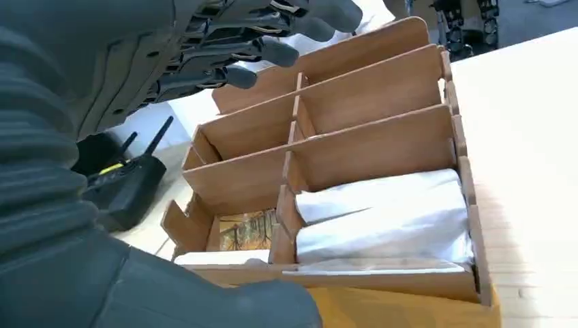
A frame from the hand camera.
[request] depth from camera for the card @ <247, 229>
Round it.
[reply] 23 centimetres.
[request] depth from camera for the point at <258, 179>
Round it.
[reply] 22 centimetres.
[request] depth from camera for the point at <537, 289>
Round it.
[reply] 16 centimetres.
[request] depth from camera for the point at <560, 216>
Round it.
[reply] 19 centimetres.
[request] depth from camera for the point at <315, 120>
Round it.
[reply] 23 centimetres.
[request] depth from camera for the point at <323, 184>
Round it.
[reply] 21 centimetres.
